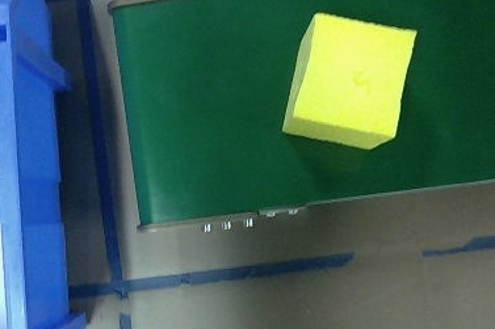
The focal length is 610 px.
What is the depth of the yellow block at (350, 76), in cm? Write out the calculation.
Real size ≈ 7.4 cm
Edges: (337, 143), (361, 21)
Size in the image = √((361 − 337)² + (143 − 21)²) = 124 px
Depth = focal length × real size ÷ size in the image = 610 × 7.4 ÷ 124 = 36.4 cm
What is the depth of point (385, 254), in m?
0.464
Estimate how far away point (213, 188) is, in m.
0.399
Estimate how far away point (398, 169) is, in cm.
39.4
